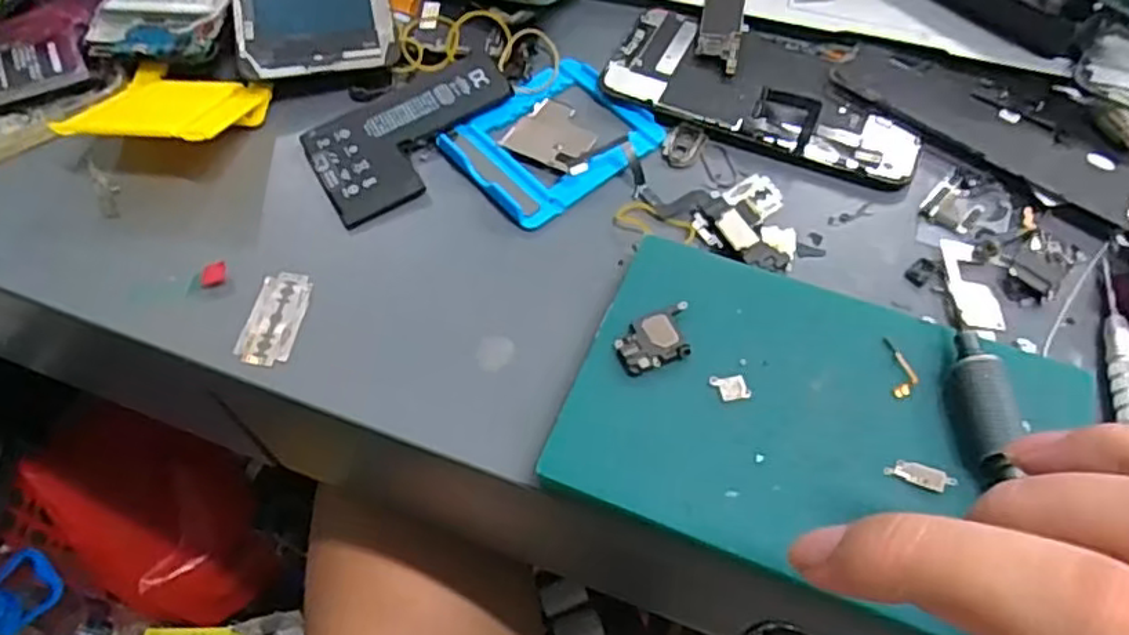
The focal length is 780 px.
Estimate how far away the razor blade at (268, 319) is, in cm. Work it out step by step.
Endpoints: (292, 273), (255, 365)
True size ≈ 4.0 cm
Size in the image = sqrt((292 - 255)^2 + (365 - 273)^2) = 99 px
Distance = focal length * true size / size in the image = 780 * 4.0 / 99 = 31.5 cm
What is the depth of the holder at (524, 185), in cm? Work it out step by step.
Endpoints: (498, 208), (644, 109)
True size ≈ 7.9 cm
Size in the image = sqrt((644 - 498)^2 + (208 - 109)^2) = 176 px
Distance = focal length * true size / size in the image = 780 * 7.9 / 176 = 35.0 cm
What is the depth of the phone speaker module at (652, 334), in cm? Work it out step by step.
Endpoints: (686, 301), (629, 375)
True size ≈ 3.4 cm
Size in the image = sqrt((686 - 629)^2 + (375 - 301)^2) = 93 px
Distance = focal length * true size / size in the image = 780 * 3.4 / 93 = 28.5 cm
